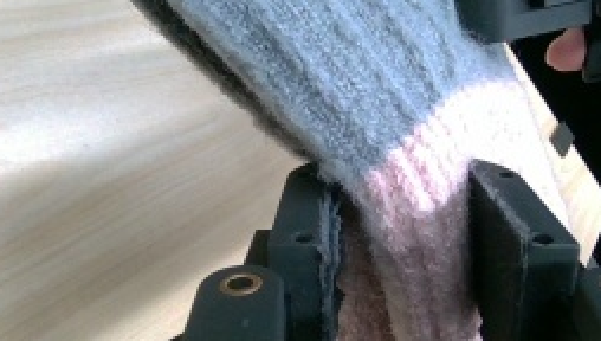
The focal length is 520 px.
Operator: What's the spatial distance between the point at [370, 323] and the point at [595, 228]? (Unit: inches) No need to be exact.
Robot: It comes to 16 in.
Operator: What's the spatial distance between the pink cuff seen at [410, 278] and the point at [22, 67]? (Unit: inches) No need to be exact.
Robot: It comes to 7 in.
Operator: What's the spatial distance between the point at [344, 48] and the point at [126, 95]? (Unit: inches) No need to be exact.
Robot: It comes to 6 in.
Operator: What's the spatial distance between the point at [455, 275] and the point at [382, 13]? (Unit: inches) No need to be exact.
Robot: It comes to 2 in.
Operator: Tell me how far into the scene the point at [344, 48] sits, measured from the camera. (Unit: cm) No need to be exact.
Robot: 9 cm, roughly.
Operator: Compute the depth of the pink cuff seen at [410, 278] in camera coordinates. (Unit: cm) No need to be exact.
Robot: It's 9 cm away.
